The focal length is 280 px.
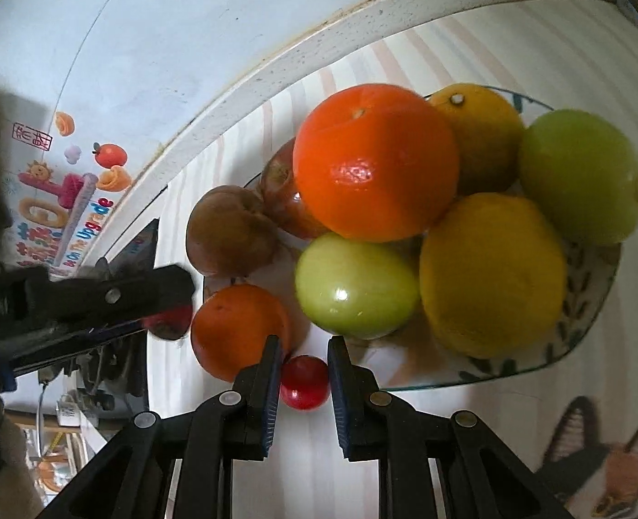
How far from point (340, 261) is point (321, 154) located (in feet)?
0.147

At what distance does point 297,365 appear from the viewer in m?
0.116

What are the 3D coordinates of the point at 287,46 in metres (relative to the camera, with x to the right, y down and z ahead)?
(-0.029, -0.226, 0.235)

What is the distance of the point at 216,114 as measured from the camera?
0.989 ft

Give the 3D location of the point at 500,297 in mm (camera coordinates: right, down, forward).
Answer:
(58, 12, 76)

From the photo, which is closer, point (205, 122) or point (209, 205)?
point (209, 205)

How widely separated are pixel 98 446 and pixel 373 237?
792mm

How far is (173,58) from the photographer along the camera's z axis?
0.221 metres

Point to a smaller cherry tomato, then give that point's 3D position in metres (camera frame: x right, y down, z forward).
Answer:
(304, 381), at (-0.006, 0.051, 0.110)

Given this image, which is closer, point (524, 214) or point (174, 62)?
point (524, 214)

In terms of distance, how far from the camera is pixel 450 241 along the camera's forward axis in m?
0.088

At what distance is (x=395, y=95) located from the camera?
83mm

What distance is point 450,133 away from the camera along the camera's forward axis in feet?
0.275

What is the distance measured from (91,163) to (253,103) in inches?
11.51

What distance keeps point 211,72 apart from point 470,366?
0.353m

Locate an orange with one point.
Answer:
(237, 332)

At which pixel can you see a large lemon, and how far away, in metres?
(494, 275), 0.077 metres

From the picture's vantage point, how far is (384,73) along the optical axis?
0.683 ft

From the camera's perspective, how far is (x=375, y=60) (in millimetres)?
218

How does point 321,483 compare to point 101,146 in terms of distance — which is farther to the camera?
point 101,146
